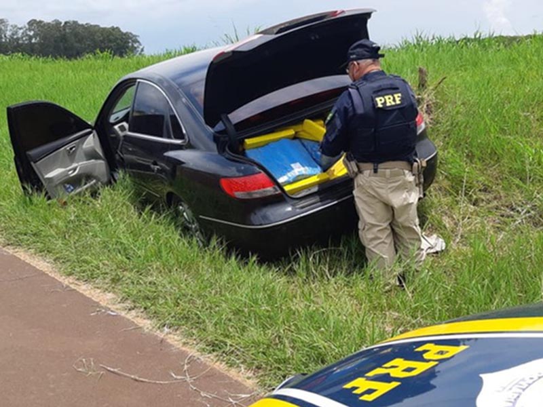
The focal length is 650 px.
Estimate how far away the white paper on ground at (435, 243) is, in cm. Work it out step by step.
Endpoints: (421, 244), (445, 244)
Real size ≈ 17.8 cm
Size in the image = 445 - 421 = 24 px
Distance from the camera = focal length * real size / size in the image = 650 * 17.8 / 24 = 482.1 cm
